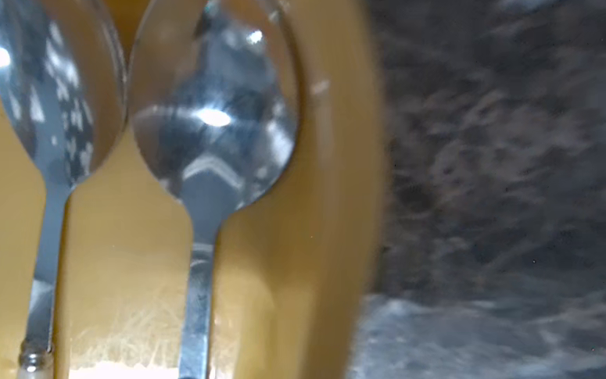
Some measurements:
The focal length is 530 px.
Query: How far back from the lens is the spot at (486,348)? Measure in metres.
Result: Estimated at 0.135 metres.
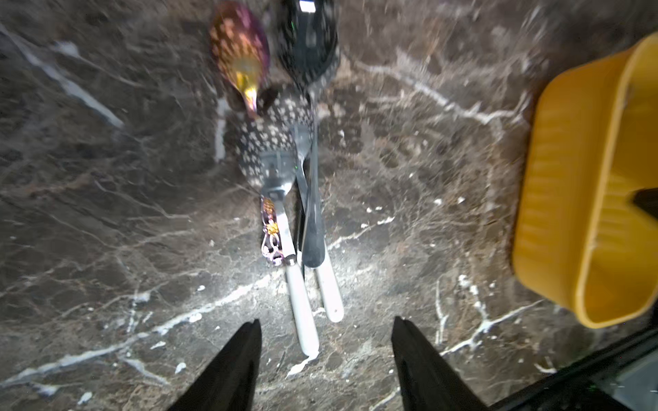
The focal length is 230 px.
Query: How far back from the lens is the spot at (518,396)? Measure in metres.
Result: Estimated at 0.310 metres.
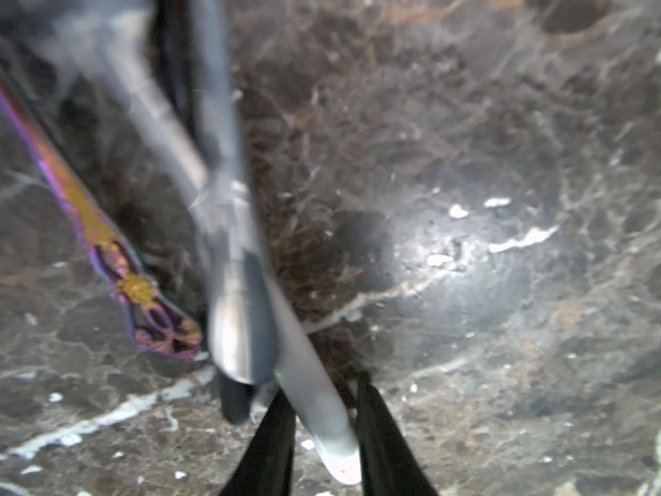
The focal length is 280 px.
Query: How far back from the lens is the spot at (575,271)? Measure in metres.
Result: Estimated at 0.080 metres.
